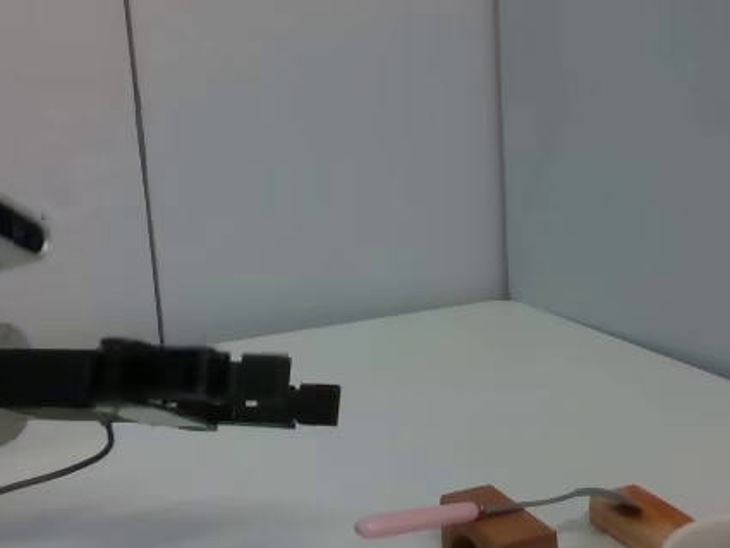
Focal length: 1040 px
Taking 60 centimetres as the threshold, is the point at (119, 255) beyond it from the camera?
=> yes
Is the point at (720, 212) less than 37 centimetres out from the lens?
=> no
distance from camera to the point at (442, 155)? Write numbers in words.
=> ninety-six centimetres
The point at (720, 212) is how far from the point at (38, 299)? Write numbers in words.
=> fifty-four centimetres
Please report the distance between the lens and the point at (541, 19). Write numbers in words.
=> eighty-eight centimetres
How far apart are the point at (119, 255) and the point at (541, 19) in real space, point to point? Write numbers in words.
=> forty-one centimetres
Along the viewing direction, how far away is the point at (165, 174)? Write numbers in words.
=> eighty-eight centimetres
